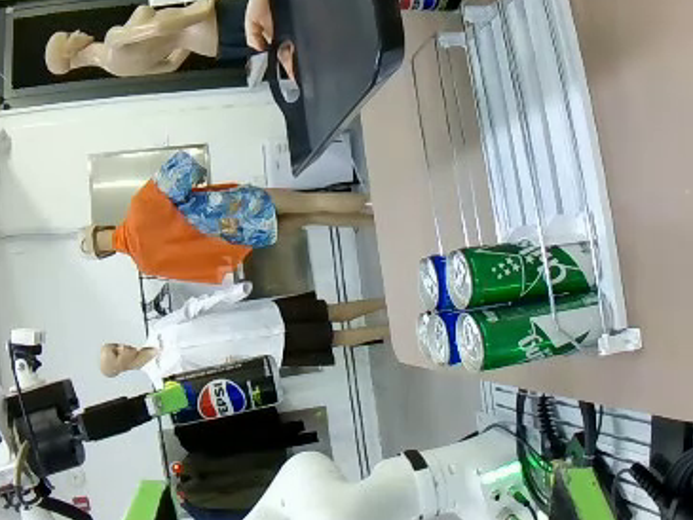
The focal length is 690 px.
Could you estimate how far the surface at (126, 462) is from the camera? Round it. 163 inches
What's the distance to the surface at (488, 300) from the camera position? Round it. 23 inches
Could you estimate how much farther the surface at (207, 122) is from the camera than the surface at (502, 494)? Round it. 140 inches
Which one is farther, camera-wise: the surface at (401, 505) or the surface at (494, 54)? the surface at (401, 505)
